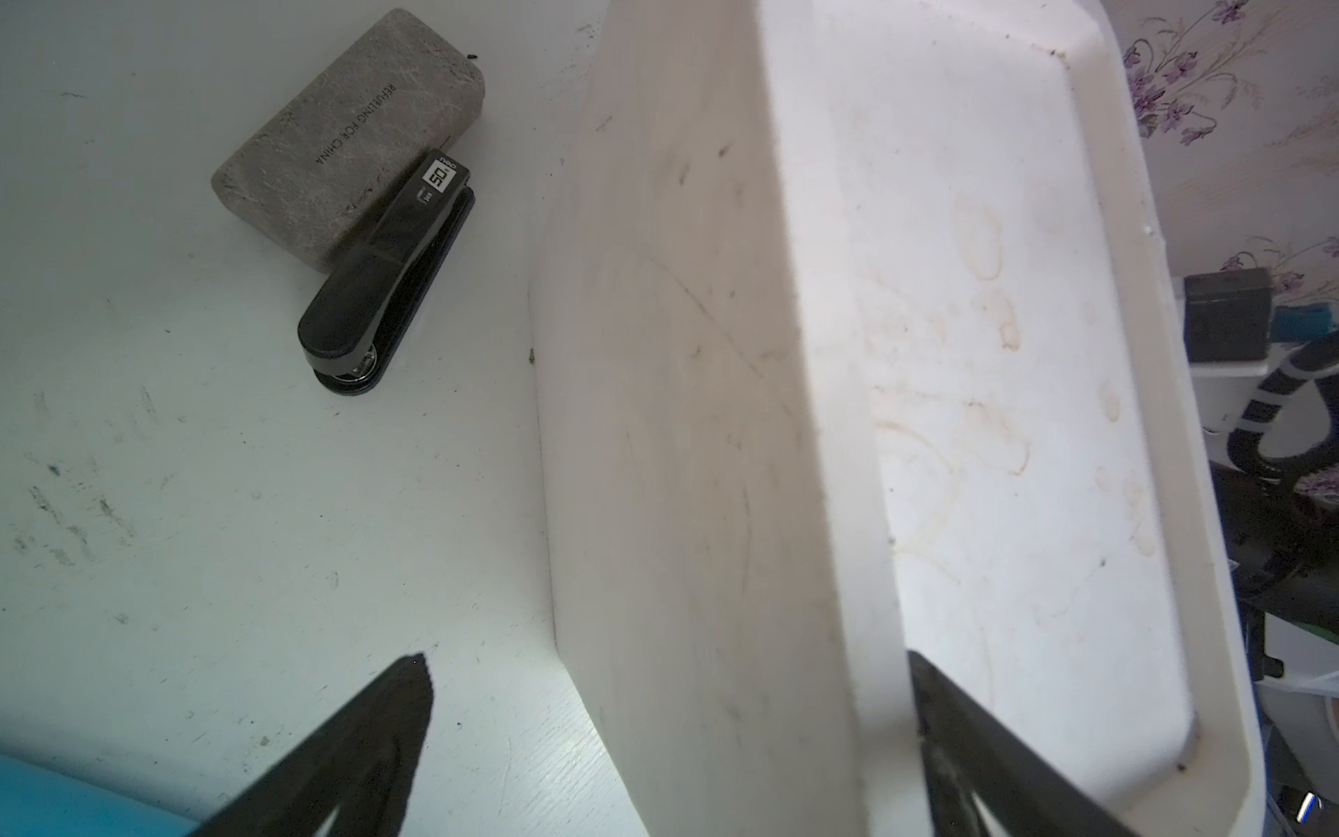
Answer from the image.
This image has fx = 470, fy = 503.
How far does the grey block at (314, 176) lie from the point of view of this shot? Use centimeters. ~26.8 centimeters
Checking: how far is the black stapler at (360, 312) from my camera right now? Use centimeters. ~24.6 centimeters
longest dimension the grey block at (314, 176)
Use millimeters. ~161 millimeters
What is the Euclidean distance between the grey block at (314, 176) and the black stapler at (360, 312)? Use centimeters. ~9.0 centimeters
